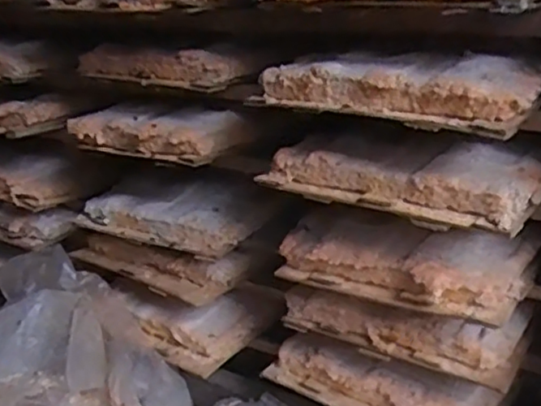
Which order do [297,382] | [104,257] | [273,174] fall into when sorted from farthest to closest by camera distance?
[104,257] → [297,382] → [273,174]

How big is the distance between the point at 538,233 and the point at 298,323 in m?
0.243

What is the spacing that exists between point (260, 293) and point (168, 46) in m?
0.295

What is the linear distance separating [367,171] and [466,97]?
0.108 meters

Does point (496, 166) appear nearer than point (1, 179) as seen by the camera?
Yes

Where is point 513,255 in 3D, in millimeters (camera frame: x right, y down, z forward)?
(212, 46, 566)

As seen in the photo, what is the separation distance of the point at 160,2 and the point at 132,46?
9.9cm

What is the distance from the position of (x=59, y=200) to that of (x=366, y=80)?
0.479m

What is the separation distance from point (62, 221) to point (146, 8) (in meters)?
0.346

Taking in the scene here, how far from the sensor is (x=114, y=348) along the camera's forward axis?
76.5cm

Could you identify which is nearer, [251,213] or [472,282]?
[472,282]

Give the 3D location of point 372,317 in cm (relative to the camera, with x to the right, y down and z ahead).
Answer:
(9.6, 10.7, 60.6)

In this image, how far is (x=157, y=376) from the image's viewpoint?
74.0 cm

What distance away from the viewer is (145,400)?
0.741m

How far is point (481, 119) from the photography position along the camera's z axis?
48.2 cm

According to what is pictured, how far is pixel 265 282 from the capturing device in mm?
744

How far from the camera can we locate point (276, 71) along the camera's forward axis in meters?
0.561

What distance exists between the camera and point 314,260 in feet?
1.971

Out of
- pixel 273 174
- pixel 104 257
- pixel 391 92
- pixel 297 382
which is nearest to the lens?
pixel 391 92

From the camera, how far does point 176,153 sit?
652 millimetres

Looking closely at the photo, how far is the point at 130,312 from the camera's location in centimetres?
77.0

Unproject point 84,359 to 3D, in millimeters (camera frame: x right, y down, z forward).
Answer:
(-216, 181, 736)
